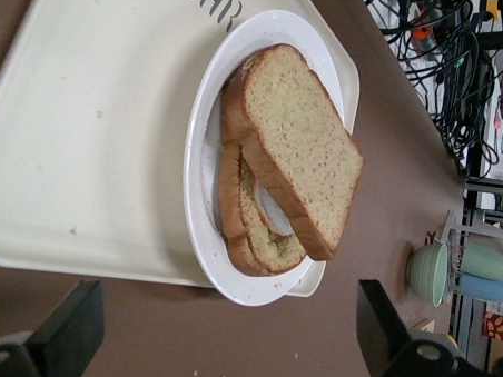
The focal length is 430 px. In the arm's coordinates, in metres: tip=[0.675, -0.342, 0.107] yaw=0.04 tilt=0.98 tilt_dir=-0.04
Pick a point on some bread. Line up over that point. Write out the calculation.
Bread: pixel (301, 151)
Where the gripper would land: (73, 233)
Gap right in the image ≈ 0.140 m
Gap up in the image ≈ 0.021 m
Image right, in the arm's axes = (cos(yaw), sin(yaw)) = (cos(0.04), sin(0.04)) = (0.999, 0.040)
Image up, in the arm's axes = (-sin(yaw), cos(yaw)) = (-0.040, 0.999)
Move = gap right · image right + gap up · image up = 0.140 · (0.999, 0.040) + 0.021 · (-0.040, 0.999) = (0.139, 0.027) m
Target = tip + move = (0.675, -0.342) + (0.139, 0.027) = (0.814, -0.315) m
Distance to move = √(0.139² + 0.027²) = 0.142 m
Already lined up (within 0.02 m)? 0.142 ≥ 0.02, so no
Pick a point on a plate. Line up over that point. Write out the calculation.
Plate: pixel (273, 27)
Where the gripper would land: (73, 233)
Gap right in the image ≈ 0.154 m
Gap up in the image ≈ 0.109 m
Image right, in the arm's axes = (cos(yaw), sin(yaw)) = (cos(0.04), sin(0.04)) = (0.999, 0.040)
Image up, in the arm's axes = (-sin(yaw), cos(yaw)) = (-0.040, 0.999)
Move = gap right · image right + gap up · image up = 0.154 · (0.999, 0.040) + 0.109 · (-0.040, 0.999) = (0.149, 0.115) m
Target = tip + move = (0.675, -0.342) + (0.149, 0.115) = (0.824, -0.227) m
Distance to move = √(0.149² + 0.115²) = 0.188 m
Already lined up (within 0.02 m)? 0.188 ≥ 0.02, so no
